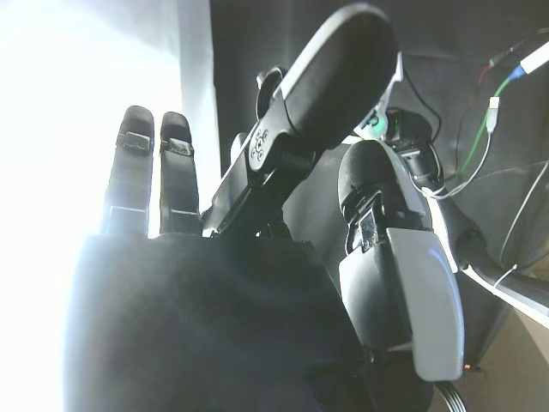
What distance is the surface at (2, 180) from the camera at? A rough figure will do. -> The range from the camera to the surface at (2, 180) is 336 mm.
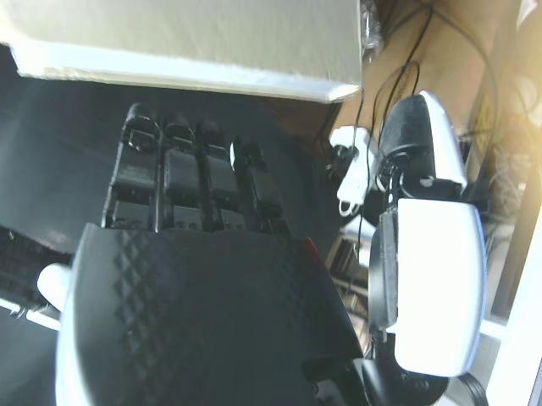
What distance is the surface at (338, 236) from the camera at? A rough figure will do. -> The range from the camera to the surface at (338, 236) is 980 mm.
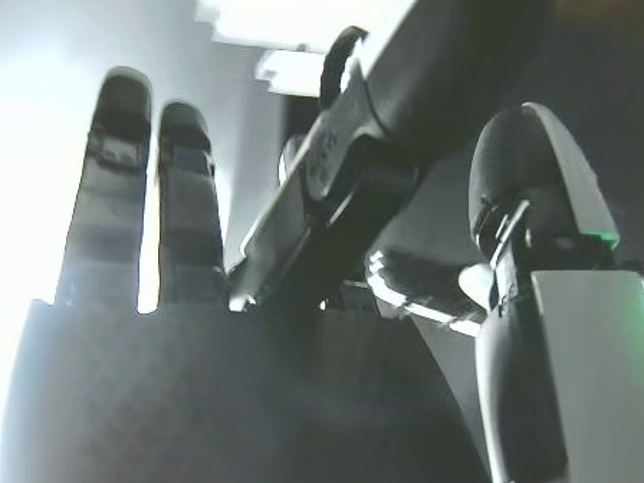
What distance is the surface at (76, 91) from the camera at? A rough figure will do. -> The range from the camera to the surface at (76, 91) is 407 mm.
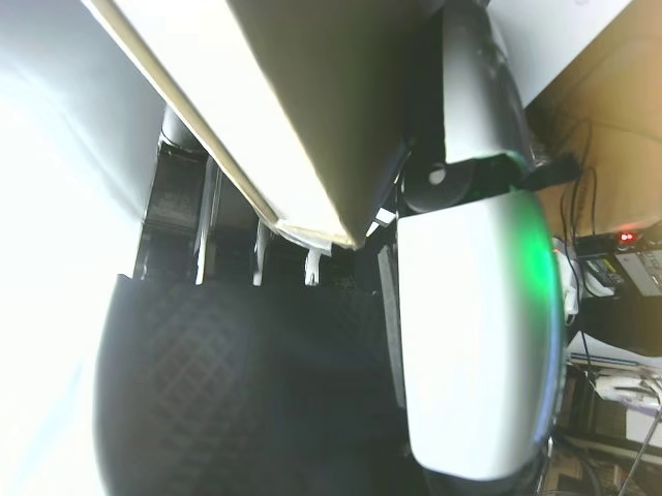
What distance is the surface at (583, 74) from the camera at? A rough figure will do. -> The range from the camera to the surface at (583, 74) is 886 mm.
